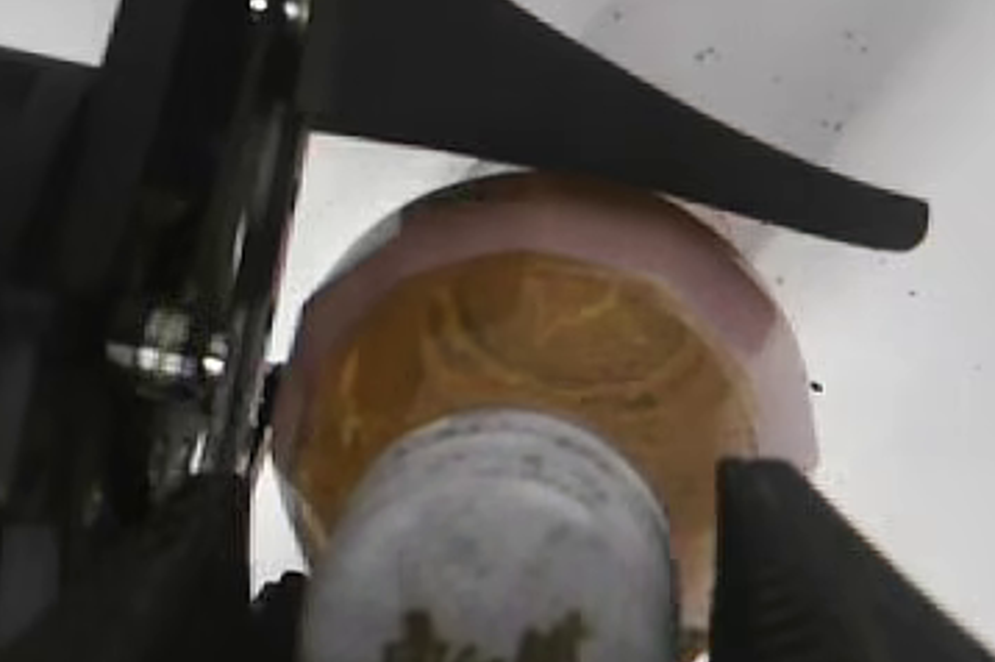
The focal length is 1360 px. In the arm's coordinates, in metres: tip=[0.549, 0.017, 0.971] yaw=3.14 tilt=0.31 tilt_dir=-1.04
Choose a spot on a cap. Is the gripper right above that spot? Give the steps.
Cap: pixel (487, 660)
Spot straight below the gripper: (485, 571)
Offset right in the image ≈ 0.004 m
Offset up in the image ≈ 0.003 m
Image right, in the arm's axes = (cos(yaw), sin(yaw)) = (cos(3.14), sin(3.14)) = (-1.000, 0.002)
Image up, in the arm's axes = (-sin(yaw), cos(yaw)) = (-0.002, -1.000)
Move = offset right × image right + offset up × image up = 0.004 × (-1.000, 0.002) + 0.003 × (-0.002, -1.000) = (-0.004, -0.003) m
New position = tip + move = (0.549, 0.017) + (-0.004, -0.003) = (0.545, 0.014) m
Length of the move = √((-0.004)² + (-0.003)²) = 0.005 m
Lined up (within 0.02 m)? 0.005 < 0.02, so yes
